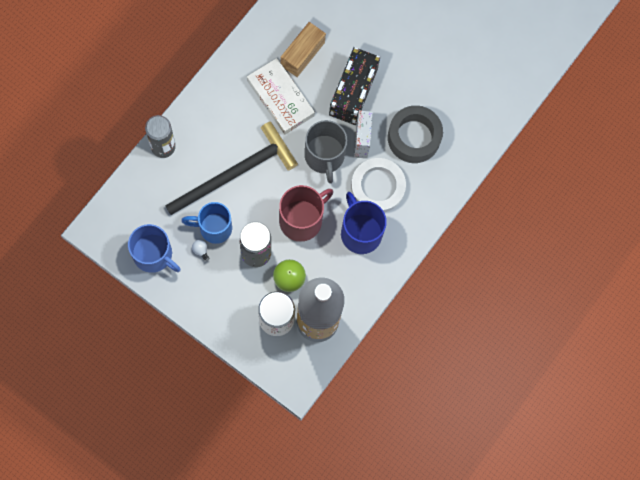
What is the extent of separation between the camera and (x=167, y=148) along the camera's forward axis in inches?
107.54

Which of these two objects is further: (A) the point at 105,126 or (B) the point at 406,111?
(A) the point at 105,126

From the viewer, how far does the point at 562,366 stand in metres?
3.483

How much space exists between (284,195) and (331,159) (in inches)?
5.02

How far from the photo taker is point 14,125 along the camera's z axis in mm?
3589

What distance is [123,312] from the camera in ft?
11.406

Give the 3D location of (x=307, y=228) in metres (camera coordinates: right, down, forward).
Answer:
(-0.025, -0.023, 2.651)

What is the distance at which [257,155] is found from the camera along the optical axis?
9.090 ft

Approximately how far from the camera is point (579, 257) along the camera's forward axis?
139.98 inches

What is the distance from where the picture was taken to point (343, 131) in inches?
106.81

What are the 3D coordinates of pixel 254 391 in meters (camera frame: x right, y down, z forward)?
(-0.173, 0.399, 3.439)

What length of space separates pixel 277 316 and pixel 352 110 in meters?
0.474

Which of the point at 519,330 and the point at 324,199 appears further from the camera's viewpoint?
the point at 519,330

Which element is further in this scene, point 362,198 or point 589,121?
point 589,121

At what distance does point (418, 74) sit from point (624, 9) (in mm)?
1137

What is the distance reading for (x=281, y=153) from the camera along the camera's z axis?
2774mm

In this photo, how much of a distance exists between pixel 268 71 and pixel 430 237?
0.500 m
